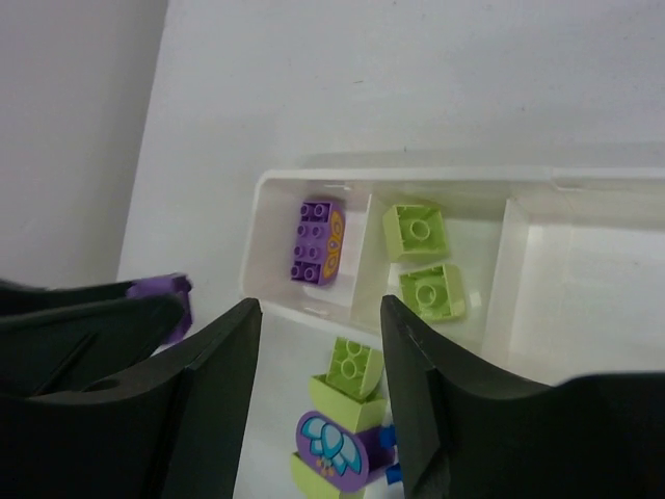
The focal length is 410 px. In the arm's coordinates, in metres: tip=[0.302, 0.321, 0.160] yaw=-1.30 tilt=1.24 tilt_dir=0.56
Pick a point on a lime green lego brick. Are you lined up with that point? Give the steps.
Lime green lego brick: at (432, 291)
Going straight down, the gripper lands at: (469, 324)
Gap right in the picture ≈ -0.014 m
Gap up in the picture ≈ 0.020 m
Picture right, in the arm's axes = (cos(yaw), sin(yaw)) = (cos(-1.30), sin(-1.30)) = (0.267, -0.964)
Picture up, in the arm's axes = (-sin(yaw), cos(yaw)) = (0.964, 0.267)
Move = gap right × picture right + gap up × picture up = -0.014 × (0.267, -0.964) + 0.020 × (0.964, 0.267) = (0.016, 0.019) m
Goal = tip + move = (0.302, 0.321) + (0.016, 0.019) = (0.318, 0.340) m
Length of the move = √(0.016² + 0.019²) = 0.025 m
Lined up (within 0.02 m)? 0.025 ≥ 0.02, so no
